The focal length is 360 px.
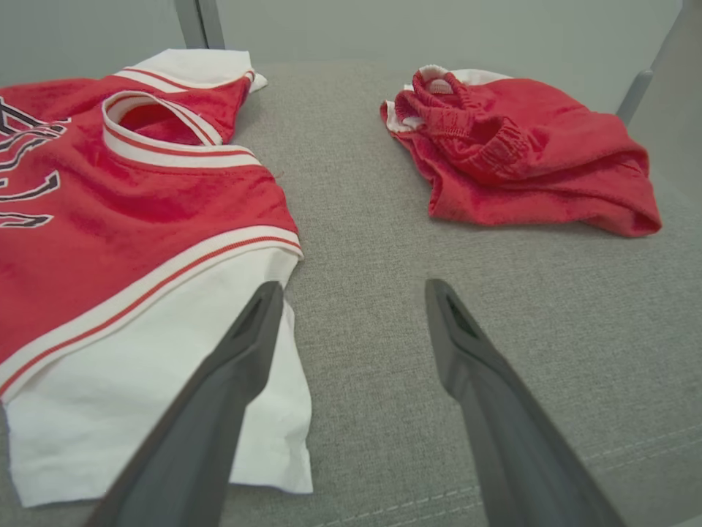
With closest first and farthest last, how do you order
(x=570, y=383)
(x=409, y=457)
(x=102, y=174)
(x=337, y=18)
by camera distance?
1. (x=409, y=457)
2. (x=570, y=383)
3. (x=102, y=174)
4. (x=337, y=18)

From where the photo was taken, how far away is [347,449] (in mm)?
161

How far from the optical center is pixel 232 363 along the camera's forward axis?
7.5cm

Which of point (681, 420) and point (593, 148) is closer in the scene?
point (681, 420)

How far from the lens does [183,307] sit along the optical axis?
0.17 meters

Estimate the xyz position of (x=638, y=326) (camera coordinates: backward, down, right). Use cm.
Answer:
(-20.4, 3.5, 16.2)

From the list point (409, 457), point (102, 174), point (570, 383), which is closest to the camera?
point (409, 457)

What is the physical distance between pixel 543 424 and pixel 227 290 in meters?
0.15

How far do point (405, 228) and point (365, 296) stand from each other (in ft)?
0.19

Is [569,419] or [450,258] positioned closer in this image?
[569,419]

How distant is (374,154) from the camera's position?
0.28m

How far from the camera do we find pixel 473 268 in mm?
216

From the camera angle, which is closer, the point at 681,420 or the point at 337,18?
the point at 681,420

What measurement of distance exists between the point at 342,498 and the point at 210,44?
796 millimetres

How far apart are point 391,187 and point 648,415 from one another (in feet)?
0.63

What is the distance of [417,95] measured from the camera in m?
0.27

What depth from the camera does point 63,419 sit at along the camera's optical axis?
0.14 m

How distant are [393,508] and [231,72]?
33.0cm

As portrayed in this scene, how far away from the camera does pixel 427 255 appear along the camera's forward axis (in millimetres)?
219

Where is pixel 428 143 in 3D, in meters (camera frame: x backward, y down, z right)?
(-0.264, -0.088, 0.057)

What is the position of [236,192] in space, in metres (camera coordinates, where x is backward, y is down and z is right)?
(-0.218, -0.043, -0.070)

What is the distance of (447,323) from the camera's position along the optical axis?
0.292 ft

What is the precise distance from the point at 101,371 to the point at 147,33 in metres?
0.76
